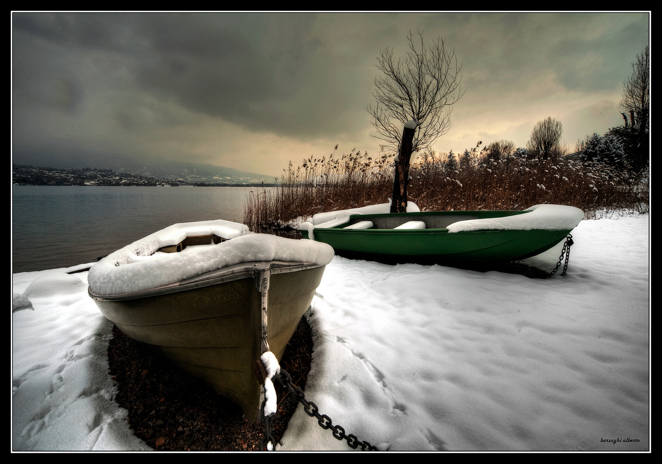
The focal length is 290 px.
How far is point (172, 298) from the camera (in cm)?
150.4
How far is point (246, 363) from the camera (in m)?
1.616
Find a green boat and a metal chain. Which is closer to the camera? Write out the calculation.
Green boat: pixel (447, 234), depth ~ 341.1 cm
Metal chain: pixel (320, 417), depth ~ 140.9 cm
Compare the depths: 140.9 < 341.1
Answer: metal chain
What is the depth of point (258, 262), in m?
1.440
